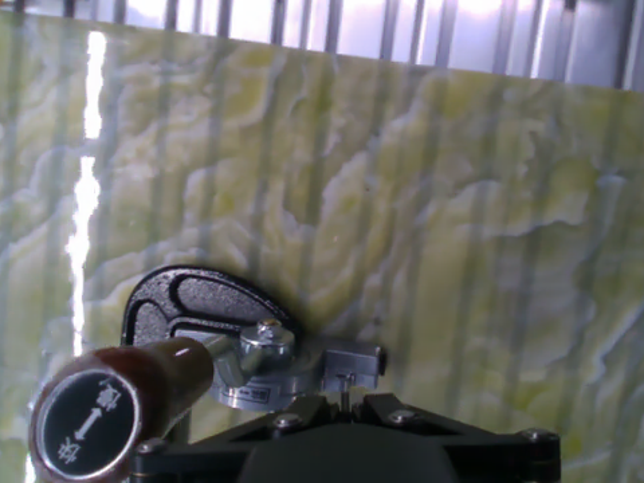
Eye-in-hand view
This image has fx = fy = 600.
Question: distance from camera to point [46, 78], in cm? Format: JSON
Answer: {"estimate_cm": 47.1}

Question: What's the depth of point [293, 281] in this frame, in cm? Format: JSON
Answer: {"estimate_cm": 45.5}

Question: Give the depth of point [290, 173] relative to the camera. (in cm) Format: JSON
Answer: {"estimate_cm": 44.6}

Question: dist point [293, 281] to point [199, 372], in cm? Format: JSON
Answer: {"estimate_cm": 21.0}

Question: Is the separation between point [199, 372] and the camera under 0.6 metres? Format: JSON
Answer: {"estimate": true}

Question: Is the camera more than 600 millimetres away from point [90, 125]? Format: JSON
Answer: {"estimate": false}

